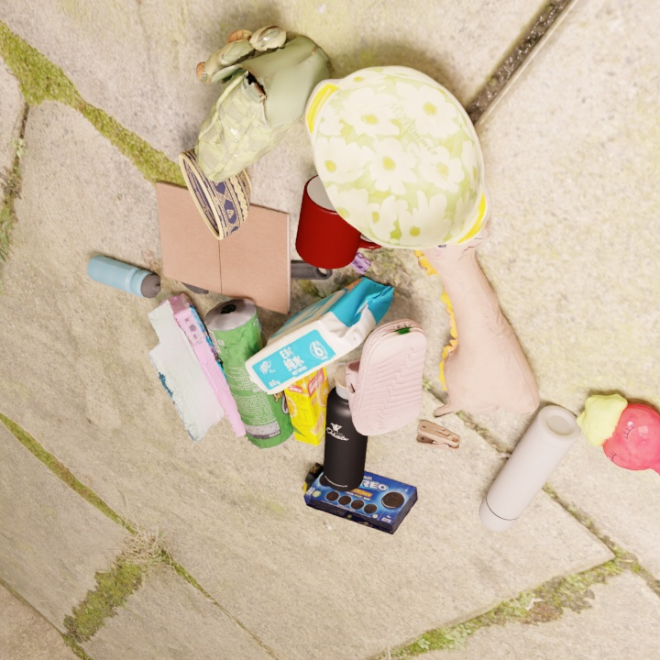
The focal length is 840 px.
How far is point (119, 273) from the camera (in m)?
1.25
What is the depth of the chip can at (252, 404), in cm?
116.1
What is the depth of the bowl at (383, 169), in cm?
85.0
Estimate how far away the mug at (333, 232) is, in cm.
95.6
